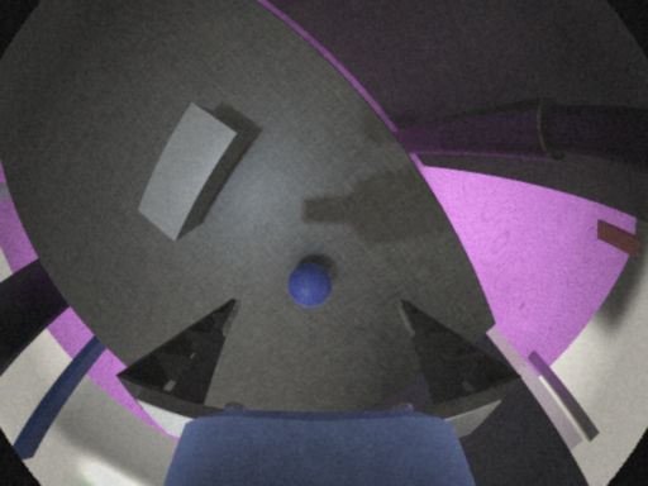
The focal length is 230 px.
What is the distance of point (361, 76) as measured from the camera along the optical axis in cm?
85.9

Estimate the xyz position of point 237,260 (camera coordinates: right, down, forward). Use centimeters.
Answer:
(-9.1, 1.8, 23.1)

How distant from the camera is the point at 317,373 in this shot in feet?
0.98

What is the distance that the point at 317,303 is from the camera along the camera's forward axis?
0.20 meters

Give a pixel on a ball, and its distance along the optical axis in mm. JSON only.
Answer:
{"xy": [309, 285], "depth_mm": 199}

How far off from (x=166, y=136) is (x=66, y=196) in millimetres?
231

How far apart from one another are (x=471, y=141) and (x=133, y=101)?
1.636 feet

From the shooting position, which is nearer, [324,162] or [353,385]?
[324,162]

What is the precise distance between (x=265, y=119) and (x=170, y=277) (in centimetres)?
21.0

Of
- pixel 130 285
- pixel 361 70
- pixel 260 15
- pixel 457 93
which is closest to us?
pixel 260 15

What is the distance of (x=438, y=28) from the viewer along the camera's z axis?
31.3 centimetres

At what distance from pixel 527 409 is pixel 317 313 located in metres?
0.51

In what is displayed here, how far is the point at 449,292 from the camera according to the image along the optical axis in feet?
0.85

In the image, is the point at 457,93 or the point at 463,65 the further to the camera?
the point at 457,93

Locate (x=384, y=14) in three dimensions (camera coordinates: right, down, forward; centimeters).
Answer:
(16.3, -62.1, 39.4)

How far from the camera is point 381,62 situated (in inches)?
25.01

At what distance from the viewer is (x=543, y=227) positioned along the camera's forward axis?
4.096ft

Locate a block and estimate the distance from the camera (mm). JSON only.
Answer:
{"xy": [191, 170], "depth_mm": 157}

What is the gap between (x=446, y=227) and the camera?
0.23m
